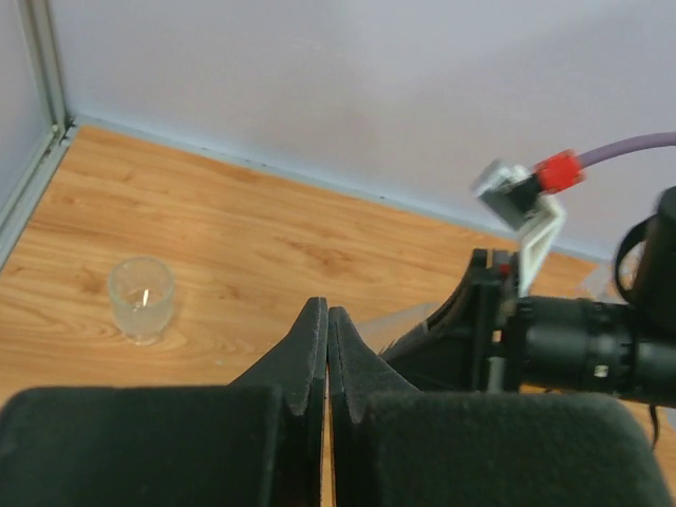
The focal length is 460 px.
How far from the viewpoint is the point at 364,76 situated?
2.188 feet

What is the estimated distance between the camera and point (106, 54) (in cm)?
64.8

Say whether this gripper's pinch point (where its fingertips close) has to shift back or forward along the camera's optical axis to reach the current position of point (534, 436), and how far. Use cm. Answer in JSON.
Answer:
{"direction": "back", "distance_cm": 11.7}

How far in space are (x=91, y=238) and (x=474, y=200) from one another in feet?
2.141

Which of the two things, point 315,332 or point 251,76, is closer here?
point 315,332

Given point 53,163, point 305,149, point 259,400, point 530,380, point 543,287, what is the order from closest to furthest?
point 259,400
point 530,380
point 53,163
point 305,149
point 543,287

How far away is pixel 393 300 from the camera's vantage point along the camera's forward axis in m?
0.733

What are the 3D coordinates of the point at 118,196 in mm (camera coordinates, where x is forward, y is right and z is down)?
(667, -325, -83)

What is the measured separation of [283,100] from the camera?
705 mm

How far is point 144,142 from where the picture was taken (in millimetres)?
737

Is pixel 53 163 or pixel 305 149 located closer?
pixel 53 163

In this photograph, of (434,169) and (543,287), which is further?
(543,287)

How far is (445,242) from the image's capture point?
2.767 feet

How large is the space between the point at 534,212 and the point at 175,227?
544mm

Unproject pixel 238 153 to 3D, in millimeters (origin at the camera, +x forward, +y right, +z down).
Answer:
(788, -174, -173)

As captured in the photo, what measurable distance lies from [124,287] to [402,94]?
0.475 meters

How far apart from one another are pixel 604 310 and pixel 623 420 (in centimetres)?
26.1

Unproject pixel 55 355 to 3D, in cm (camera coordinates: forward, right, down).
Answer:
(52.5, -33.3, 12.0)

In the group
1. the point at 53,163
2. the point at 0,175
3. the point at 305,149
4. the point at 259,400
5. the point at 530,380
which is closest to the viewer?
the point at 259,400

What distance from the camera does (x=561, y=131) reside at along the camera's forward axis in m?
0.734

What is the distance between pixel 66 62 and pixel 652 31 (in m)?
0.816

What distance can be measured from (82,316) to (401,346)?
440mm

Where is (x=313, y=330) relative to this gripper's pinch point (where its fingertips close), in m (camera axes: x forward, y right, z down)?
(-0.034, -0.003, -0.001)

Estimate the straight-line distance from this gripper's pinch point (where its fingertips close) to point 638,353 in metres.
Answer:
0.190

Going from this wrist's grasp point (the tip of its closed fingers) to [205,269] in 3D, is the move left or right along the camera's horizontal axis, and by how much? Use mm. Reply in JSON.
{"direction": "left", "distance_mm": 187}

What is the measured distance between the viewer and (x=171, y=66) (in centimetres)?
66.1

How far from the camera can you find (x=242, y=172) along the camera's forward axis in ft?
2.529
